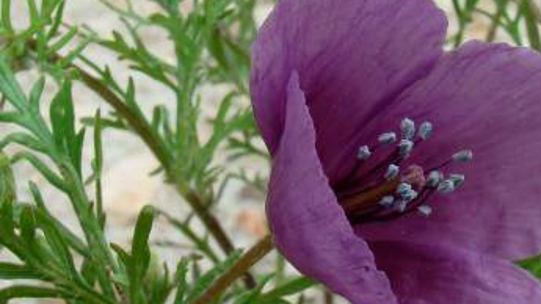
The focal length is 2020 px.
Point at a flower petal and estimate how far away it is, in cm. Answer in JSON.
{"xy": [320, 217], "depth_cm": 23.6}
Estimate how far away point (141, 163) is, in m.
0.431
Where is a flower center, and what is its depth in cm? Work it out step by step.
Pixel: (395, 177)
Opposite edges: (339, 202), (469, 149)
Size in pixels = √((469 - 339)² + (202 - 149)²) = 140 px
True size ≈ 1.9 cm
Distance from the camera = focal length · true size / size in pixels = 2020 · 1.9 / 140 = 27.4 cm
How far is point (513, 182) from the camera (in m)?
0.269
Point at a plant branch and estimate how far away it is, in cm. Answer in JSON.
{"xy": [187, 196], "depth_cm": 30.1}
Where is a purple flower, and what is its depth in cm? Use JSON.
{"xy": [414, 162], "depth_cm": 27.7}
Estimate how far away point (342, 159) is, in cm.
27.6
